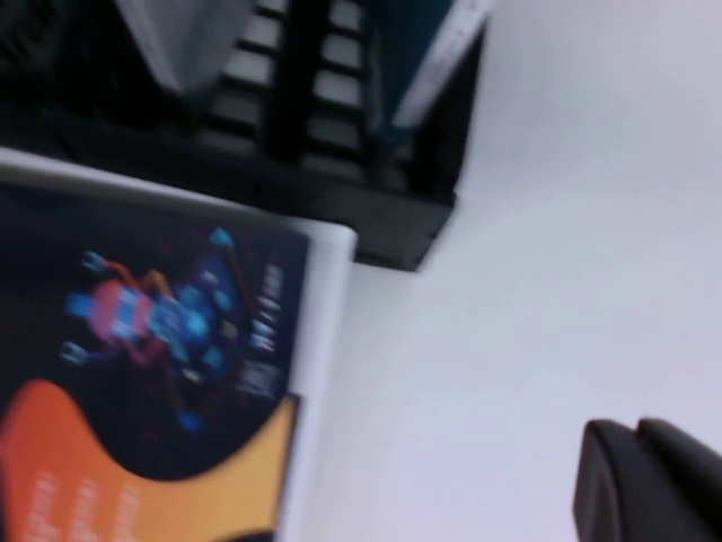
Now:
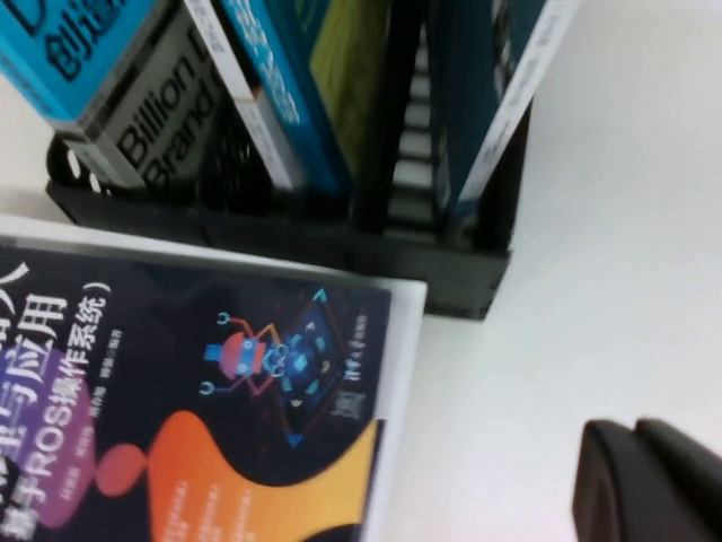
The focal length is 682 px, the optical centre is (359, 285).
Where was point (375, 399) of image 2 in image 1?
[290, 371]
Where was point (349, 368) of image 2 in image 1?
[257, 332]
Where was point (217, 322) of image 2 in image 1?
[83, 264]
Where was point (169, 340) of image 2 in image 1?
[18, 289]
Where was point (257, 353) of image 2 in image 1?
[140, 309]
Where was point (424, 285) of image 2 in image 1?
[351, 231]
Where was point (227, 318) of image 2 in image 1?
[96, 260]
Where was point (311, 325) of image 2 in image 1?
[210, 276]
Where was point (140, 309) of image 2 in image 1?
out of view
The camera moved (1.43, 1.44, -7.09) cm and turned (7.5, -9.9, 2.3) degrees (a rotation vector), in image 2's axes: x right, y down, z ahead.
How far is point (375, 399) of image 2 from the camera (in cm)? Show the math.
In image 1: (290, 371)
Lens distortion: small
With the camera's turn undone = (290, 371) rotated by (-7.5, 9.9, -2.3) degrees = (413, 464)
Parallax in y = 464 - 399 = 65 px
Pixels from centre = 464 - 285 = 179 px
Depth = (focal length * move down - pixels from centre * move ahead) / parallax = (682 * 1.44 - 179 * (-7.09)) / 65 = (982.08 - (-1269.11)) / 65 = 2251.19 / 65 = 34.6 cm
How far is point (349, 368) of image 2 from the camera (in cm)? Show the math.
In image 1: (257, 332)
Lens distortion: small
With the camera's turn undone = (257, 332) rotated by (-7.5, 9.9, -2.3) degrees = (379, 424)
Parallax in y = 424 - 368 = 56 px
Pixels from centre = 424 - 285 = 139 px
Depth = (focal length * move down - pixels from centre * move ahead) / parallax = (682 * 1.44 - 139 * (-7.09)) / 56 = (982.08 - (-985.51)) / 56 = 1967.59 / 56 = 35.1 cm
